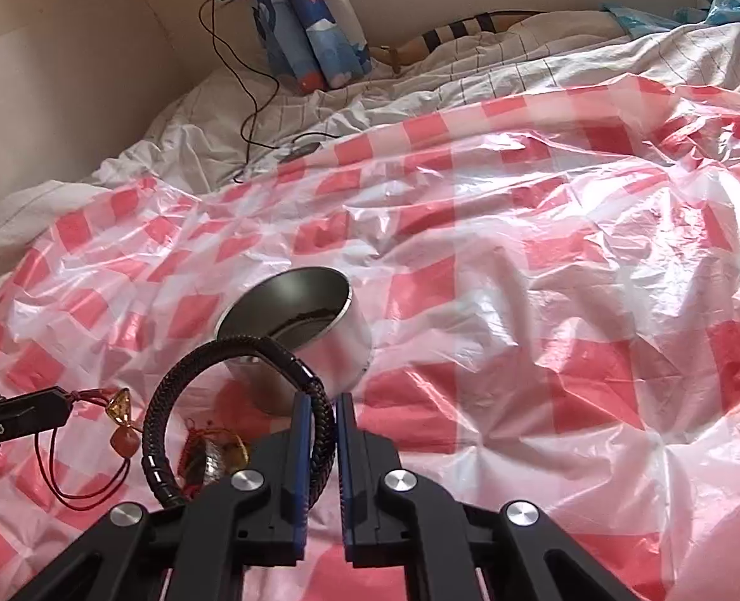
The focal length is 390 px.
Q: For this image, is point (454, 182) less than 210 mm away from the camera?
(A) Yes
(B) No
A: (B) No
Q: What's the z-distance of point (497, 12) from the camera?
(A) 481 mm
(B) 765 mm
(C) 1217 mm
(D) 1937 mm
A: (B) 765 mm
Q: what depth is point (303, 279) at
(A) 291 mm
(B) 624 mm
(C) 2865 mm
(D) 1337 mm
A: (A) 291 mm
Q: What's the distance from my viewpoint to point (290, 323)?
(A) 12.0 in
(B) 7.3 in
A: (A) 12.0 in
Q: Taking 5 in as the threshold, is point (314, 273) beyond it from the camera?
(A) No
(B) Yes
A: (B) Yes
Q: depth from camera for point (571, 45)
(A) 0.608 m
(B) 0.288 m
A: (A) 0.608 m
